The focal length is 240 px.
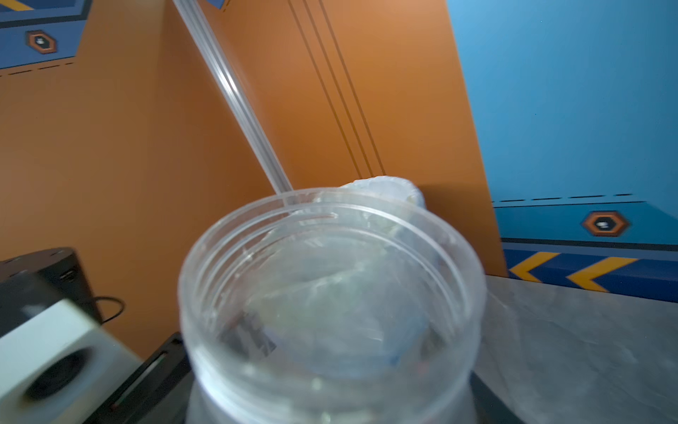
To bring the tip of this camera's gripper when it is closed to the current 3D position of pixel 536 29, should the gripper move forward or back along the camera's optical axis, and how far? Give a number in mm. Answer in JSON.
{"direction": "forward", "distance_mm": 204}

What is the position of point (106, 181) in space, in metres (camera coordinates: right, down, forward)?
(-0.536, -0.055, 0.563)

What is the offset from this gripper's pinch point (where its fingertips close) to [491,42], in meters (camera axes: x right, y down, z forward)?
(0.222, -0.265, 0.235)

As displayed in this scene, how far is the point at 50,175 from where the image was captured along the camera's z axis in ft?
1.662

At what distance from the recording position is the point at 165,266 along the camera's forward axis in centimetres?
63.2

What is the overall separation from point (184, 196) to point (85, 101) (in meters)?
0.277

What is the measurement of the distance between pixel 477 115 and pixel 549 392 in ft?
1.228

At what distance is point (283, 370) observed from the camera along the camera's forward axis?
90mm

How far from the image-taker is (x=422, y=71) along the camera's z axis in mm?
402

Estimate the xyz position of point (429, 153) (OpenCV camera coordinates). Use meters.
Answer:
(0.191, -0.097, 0.466)

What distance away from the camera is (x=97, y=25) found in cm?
55.4

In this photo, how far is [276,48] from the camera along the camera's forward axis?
1.895 feet

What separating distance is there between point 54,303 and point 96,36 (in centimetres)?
75.6

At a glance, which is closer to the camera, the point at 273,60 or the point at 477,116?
the point at 477,116

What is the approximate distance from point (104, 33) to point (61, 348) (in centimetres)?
77.4

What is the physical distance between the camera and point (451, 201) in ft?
1.595

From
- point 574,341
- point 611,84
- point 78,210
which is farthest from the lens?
point 78,210

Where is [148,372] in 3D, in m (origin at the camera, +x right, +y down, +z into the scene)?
(-0.110, 0.092, 0.142)

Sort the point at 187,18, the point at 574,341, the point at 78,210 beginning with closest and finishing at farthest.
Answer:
the point at 574,341 < the point at 78,210 < the point at 187,18

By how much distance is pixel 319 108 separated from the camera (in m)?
0.589

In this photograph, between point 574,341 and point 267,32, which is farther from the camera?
point 267,32

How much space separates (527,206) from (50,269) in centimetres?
57.5

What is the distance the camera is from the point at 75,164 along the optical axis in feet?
1.742

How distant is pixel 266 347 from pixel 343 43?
51.1 centimetres

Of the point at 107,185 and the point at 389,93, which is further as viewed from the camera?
the point at 107,185

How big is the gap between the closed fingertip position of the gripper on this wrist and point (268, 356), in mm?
28

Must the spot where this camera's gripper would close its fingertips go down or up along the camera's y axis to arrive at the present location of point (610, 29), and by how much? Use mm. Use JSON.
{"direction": "up", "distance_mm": 235}
